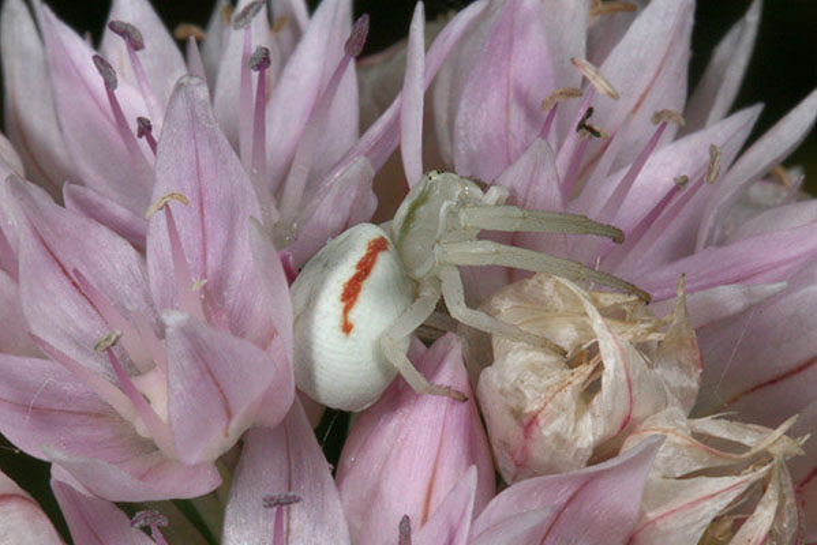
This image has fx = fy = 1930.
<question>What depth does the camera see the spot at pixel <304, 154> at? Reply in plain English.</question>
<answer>Estimated at 7.3 centimetres.</answer>
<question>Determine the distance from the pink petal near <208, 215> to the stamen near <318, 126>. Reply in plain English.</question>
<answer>It comes to 1.0 centimetres.</answer>
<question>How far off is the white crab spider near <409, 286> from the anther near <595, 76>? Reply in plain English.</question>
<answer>I get 1.2 centimetres.</answer>
